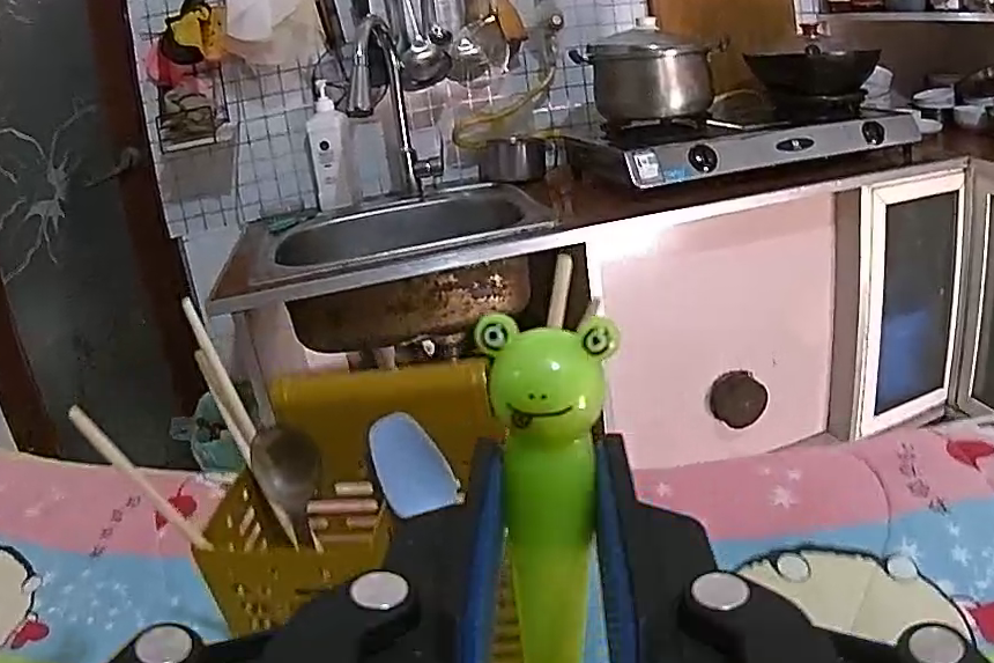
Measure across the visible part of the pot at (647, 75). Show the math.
Physical span ≈ 23.1 cm
Edges: (593, 74), (709, 64)
Span in the image = √((709 − 593)² + (74 − 64)²) = 116 px
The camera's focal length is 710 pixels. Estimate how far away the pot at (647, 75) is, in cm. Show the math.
Depth = focal length × physical span / span in the image = 710 × 23.1 / 116 = 141.4 cm
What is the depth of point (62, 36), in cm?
131.4
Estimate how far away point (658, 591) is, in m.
0.080
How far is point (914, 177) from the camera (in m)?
1.346
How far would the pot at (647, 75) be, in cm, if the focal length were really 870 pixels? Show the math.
Depth = focal length × physical span / span in the image = 870 × 23.1 / 116 = 173.2 cm
